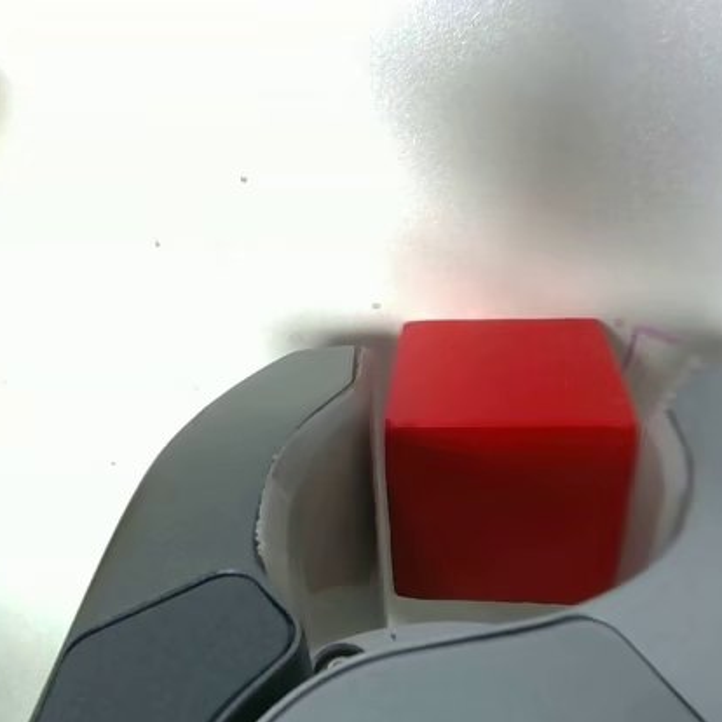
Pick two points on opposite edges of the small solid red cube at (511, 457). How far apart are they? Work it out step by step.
Actual span: about 5.2 cm
Edges: (511, 320), (511, 600)
Apparent span = 600 - 320 = 280 px
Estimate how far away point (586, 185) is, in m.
0.119
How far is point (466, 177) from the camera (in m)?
0.121
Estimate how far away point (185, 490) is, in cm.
8.6
